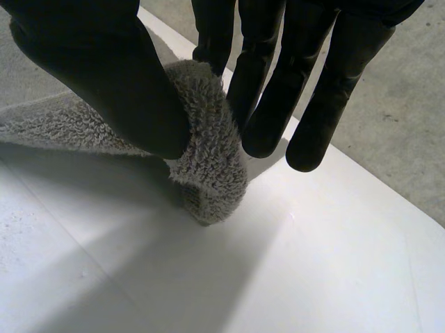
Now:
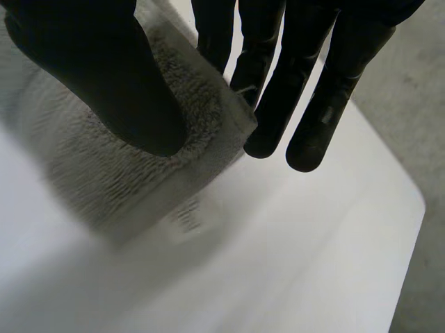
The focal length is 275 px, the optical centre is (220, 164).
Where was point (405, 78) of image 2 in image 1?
[383, 115]
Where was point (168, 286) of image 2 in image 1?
out of view
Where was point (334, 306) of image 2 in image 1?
out of view
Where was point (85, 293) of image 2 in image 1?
out of view
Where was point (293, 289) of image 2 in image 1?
out of view
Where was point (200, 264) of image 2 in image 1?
out of view
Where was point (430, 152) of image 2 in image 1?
[435, 181]
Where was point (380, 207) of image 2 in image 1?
[428, 257]
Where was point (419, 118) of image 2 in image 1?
[411, 150]
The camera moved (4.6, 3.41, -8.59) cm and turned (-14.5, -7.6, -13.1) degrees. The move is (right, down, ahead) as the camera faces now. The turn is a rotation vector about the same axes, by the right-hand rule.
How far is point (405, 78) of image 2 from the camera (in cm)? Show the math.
Same point in image 1: (383, 115)
Lens distortion: small
With the camera's turn undone = (383, 115) rotated by (14.5, 7.6, 13.1) degrees = (467, 81)
Shift in x = 467 - 405 = 62 px
Pixels from centre = 467 - 220 = 247 px
Depth = (focal length * move right - pixels from centre * move ahead) / shift = (275 * 4.6 - 247 * (-8.59)) / 62 = (1265 - (-2121.73)) / 62 = 3386.73 / 62 = 54.6 cm
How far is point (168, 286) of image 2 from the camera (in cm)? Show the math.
Same point in image 1: out of view, so can't triangulate
Depth by eye ≈ 22.4 cm
